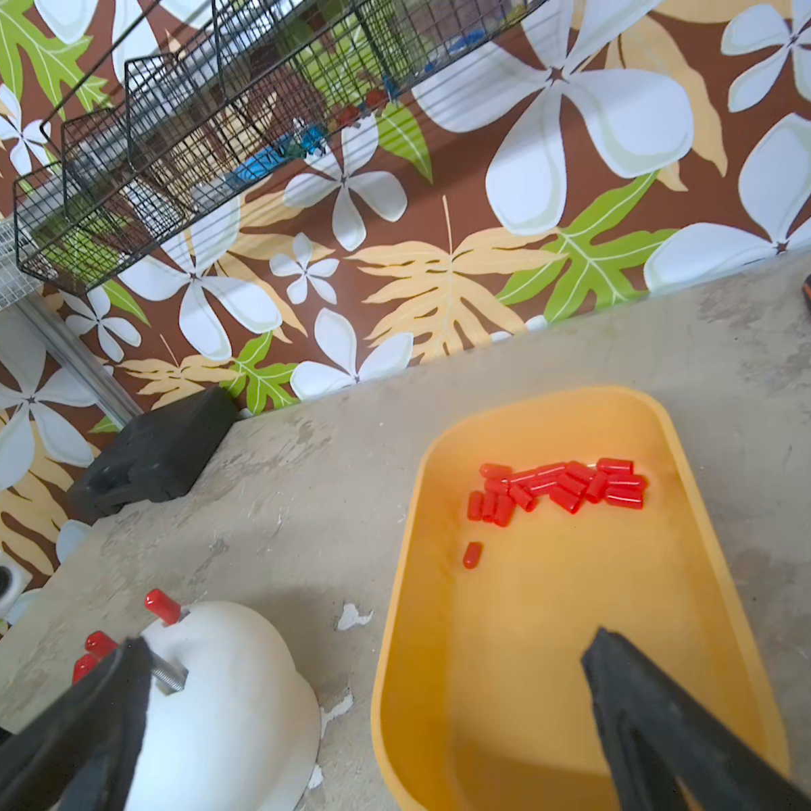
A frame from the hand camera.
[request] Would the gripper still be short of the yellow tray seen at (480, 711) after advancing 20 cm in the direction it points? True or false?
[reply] false
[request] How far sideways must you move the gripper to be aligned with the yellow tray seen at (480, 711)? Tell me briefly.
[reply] Close to 6.3 cm right.
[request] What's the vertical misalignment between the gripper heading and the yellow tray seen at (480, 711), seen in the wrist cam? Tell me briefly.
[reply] 17.5 cm down.
